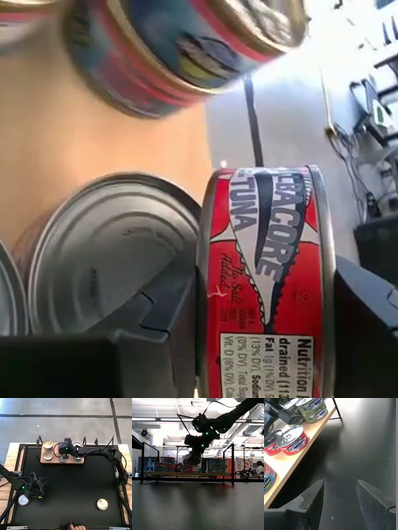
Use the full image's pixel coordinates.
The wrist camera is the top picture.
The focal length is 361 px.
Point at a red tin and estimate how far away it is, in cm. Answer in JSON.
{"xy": [264, 278], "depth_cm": 8.2}
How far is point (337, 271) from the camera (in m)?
0.084
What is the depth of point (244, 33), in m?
0.133
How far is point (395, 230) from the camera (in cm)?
237.0
